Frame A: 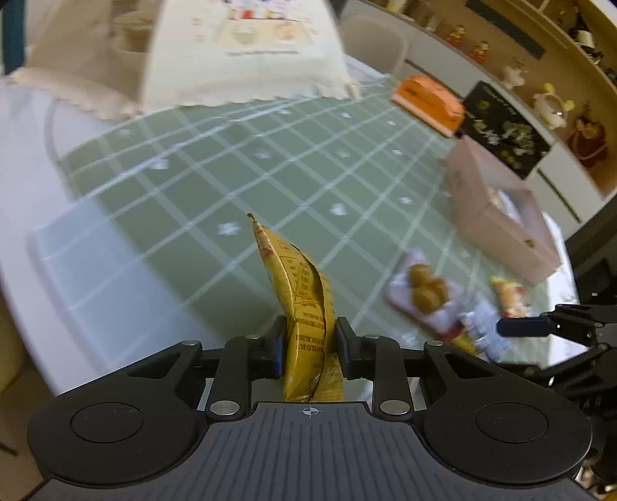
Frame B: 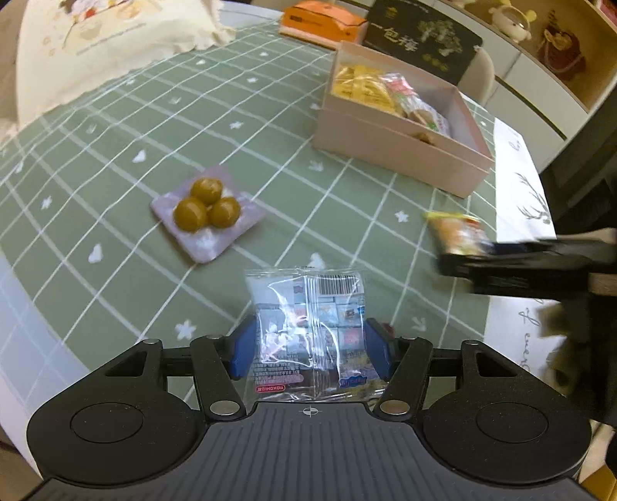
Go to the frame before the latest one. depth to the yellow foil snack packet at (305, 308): 0.120 m
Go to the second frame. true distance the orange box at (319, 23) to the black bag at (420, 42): 0.204 m
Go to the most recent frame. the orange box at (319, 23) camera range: 0.418 m
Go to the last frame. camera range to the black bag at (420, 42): 0.431 m
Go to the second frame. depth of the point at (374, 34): 0.467 m
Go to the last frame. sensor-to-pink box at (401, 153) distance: 0.283 m
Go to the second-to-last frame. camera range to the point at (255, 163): 0.285 m
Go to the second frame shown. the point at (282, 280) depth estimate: 0.157 m
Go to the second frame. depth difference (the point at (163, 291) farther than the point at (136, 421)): 0.141 m
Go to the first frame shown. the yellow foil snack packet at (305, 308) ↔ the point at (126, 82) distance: 0.361 m
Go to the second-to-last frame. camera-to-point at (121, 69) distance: 0.256 m
